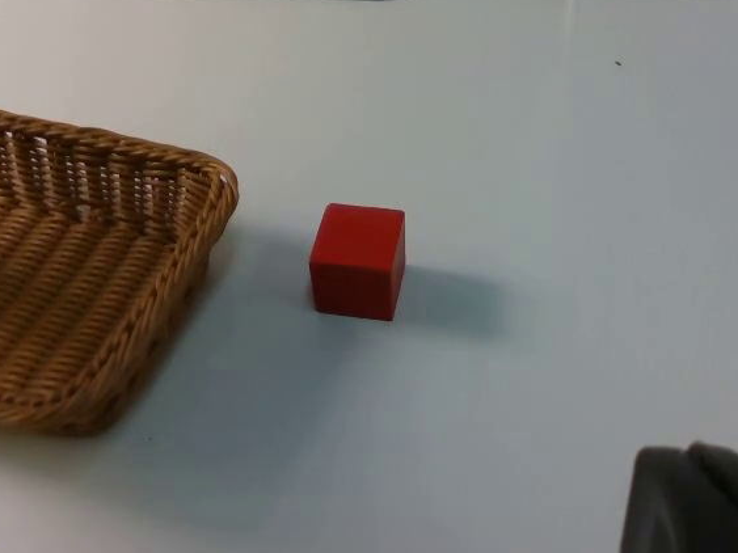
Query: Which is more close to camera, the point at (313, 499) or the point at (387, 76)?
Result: the point at (313, 499)
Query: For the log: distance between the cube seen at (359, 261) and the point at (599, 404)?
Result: 15.9 cm
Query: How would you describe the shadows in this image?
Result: Soft and diffuse
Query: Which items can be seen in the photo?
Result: A wicker basket, a red cube, a pale surface and part of a dark object
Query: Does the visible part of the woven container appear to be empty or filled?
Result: Empty
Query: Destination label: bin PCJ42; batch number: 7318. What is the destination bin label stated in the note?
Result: The destination bin label is PCJ42.
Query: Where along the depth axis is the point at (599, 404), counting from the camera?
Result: 45.1 cm
